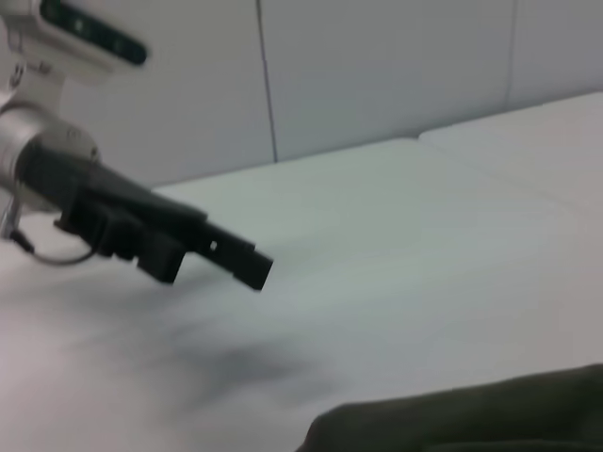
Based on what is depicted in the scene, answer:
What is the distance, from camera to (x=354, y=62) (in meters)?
0.799

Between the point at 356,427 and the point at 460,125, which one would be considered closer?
the point at 356,427

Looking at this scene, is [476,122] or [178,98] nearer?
[178,98]

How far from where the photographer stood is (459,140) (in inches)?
32.01

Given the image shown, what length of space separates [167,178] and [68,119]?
0.141 metres

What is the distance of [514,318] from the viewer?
41.2cm

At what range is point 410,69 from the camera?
83.2 centimetres

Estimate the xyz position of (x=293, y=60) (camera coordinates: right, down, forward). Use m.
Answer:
(-0.018, -0.224, 0.768)

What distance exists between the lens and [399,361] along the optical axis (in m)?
0.383

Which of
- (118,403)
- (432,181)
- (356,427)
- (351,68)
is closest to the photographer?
(356,427)

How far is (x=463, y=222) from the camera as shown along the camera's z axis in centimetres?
56.9

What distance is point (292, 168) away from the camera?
788 mm

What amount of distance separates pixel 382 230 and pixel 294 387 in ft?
0.803

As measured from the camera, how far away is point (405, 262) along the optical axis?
508 mm

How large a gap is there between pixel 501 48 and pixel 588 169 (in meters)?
0.299

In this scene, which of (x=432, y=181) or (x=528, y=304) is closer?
(x=528, y=304)

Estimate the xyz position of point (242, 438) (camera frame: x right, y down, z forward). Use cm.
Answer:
(-3.7, 12.1, 33.1)

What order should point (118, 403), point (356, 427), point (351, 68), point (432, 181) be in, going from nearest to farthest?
point (356, 427)
point (118, 403)
point (432, 181)
point (351, 68)

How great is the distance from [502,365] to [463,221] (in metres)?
0.227

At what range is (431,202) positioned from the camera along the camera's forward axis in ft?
2.042

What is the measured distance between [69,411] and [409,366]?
0.737 feet

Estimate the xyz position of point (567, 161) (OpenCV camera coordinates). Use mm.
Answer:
(313, -80, 691)

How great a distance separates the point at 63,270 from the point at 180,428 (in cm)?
28.9
